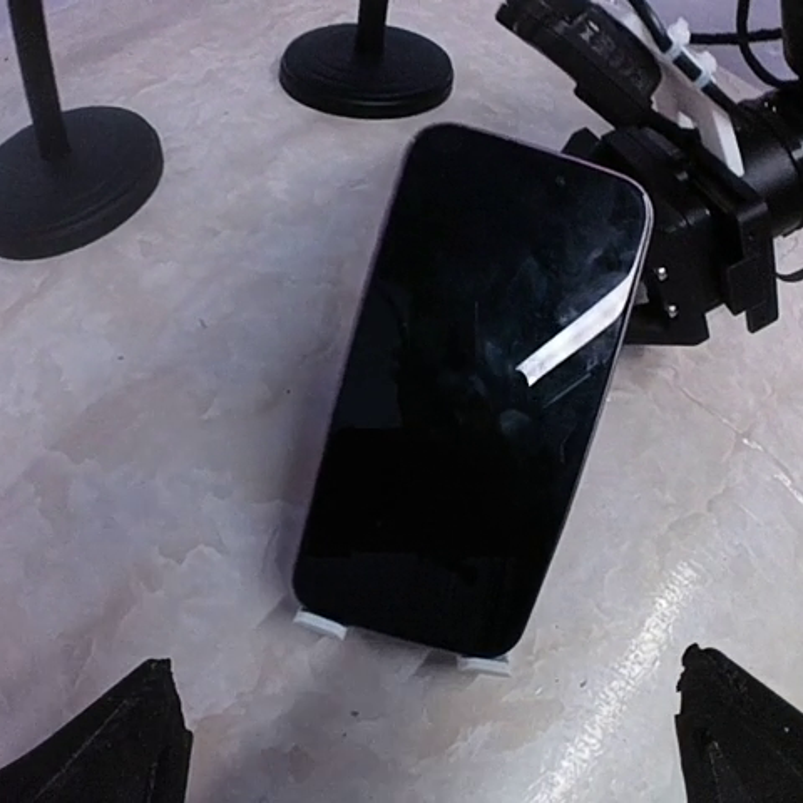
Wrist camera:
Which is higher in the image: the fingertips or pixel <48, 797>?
The fingertips
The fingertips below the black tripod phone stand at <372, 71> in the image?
Yes
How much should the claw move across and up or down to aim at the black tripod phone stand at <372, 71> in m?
0.031 m left, then 0.128 m up
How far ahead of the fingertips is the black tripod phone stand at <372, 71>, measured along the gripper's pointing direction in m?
Around 0.318 m
